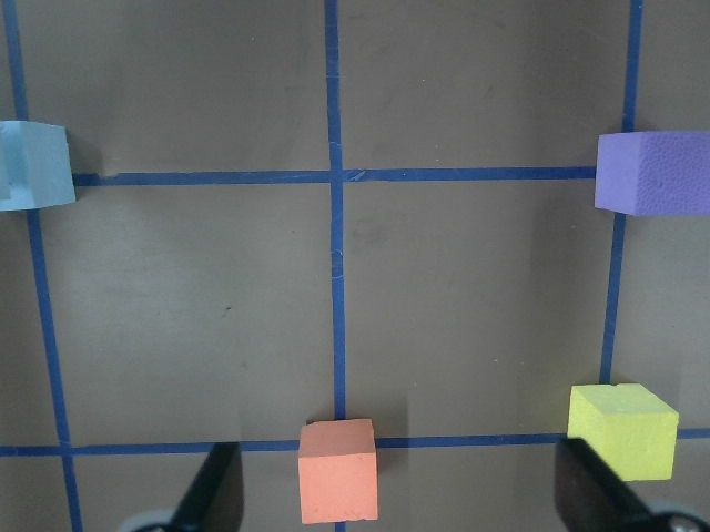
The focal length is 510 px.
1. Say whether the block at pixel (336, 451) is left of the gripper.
Yes.
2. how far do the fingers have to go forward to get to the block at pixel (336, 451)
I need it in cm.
23.7cm.
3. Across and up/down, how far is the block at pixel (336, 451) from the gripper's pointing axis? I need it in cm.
Left 3.0cm, down 11.1cm.
